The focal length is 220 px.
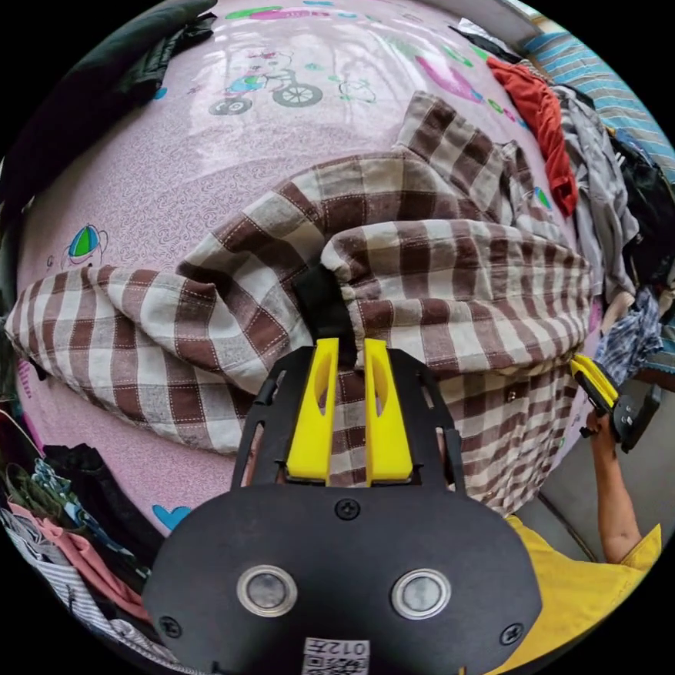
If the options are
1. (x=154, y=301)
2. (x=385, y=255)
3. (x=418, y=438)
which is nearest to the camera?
(x=418, y=438)

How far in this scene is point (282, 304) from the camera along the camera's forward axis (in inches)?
6.77

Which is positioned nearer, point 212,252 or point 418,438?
point 418,438

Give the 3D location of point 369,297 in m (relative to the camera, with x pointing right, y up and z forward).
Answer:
(0.027, 0.034, 0.182)

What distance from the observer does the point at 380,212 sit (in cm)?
17.0

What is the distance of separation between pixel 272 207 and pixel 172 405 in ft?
0.609

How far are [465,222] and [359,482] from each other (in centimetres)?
30.6

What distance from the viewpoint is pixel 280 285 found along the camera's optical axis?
17.3 cm

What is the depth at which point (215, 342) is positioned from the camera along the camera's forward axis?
0.516 feet

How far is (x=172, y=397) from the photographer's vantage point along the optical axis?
0.510 feet

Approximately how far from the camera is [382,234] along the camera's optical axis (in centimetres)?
16.7

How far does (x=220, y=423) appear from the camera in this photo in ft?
0.550

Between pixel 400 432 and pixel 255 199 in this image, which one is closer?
pixel 400 432

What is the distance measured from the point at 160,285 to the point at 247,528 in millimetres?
169

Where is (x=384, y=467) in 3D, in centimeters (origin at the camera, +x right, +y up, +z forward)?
(1.5, -4.2, 6.1)

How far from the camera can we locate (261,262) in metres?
0.166

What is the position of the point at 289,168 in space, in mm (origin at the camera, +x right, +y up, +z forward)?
(-48, 171, 177)

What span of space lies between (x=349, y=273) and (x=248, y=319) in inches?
3.58

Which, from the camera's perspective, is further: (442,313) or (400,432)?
(442,313)

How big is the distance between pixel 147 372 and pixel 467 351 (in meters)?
0.299

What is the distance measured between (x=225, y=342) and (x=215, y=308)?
29 mm

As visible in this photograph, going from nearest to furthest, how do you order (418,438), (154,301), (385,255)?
(418,438), (154,301), (385,255)

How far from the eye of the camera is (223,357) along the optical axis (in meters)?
0.155
